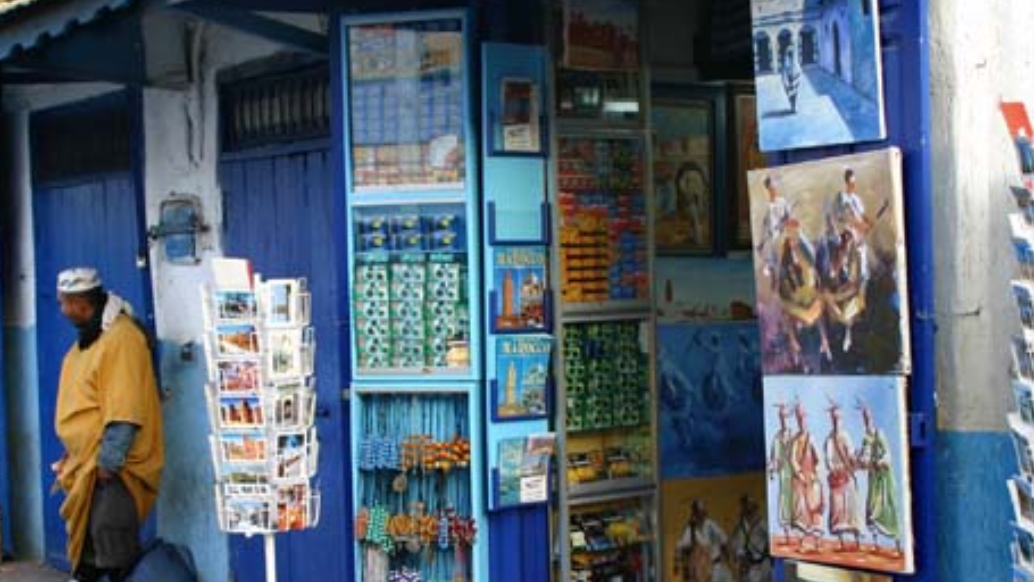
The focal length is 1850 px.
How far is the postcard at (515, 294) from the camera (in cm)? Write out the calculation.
Endpoints: (519, 245), (519, 333)
True size ≈ 33.9 cm
Size in the image = 333 − 245 = 88 px
Distance from the camera = focal length × true size / size in the image = 1850 × 33.9 / 88 = 712.7 cm
